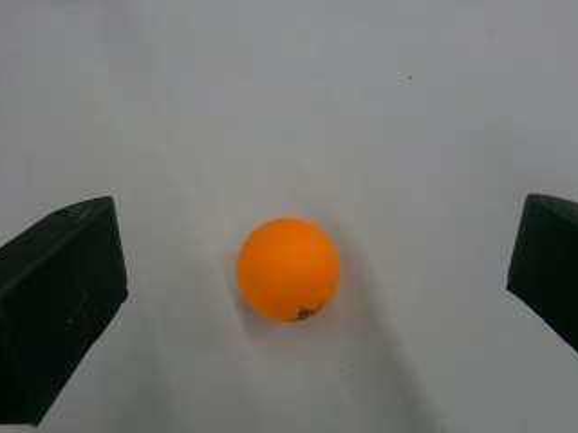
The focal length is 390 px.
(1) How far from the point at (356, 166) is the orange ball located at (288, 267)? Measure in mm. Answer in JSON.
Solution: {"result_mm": 77}
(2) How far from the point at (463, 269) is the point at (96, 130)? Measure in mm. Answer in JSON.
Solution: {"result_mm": 195}
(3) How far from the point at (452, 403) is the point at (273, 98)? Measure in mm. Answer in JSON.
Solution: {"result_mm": 166}
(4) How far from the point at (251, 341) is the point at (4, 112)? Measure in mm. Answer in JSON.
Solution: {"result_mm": 186}
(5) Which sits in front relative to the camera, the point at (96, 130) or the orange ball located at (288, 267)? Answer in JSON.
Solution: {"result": "orange ball located at (288, 267)"}
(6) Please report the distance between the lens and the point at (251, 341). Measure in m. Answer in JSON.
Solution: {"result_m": 0.163}
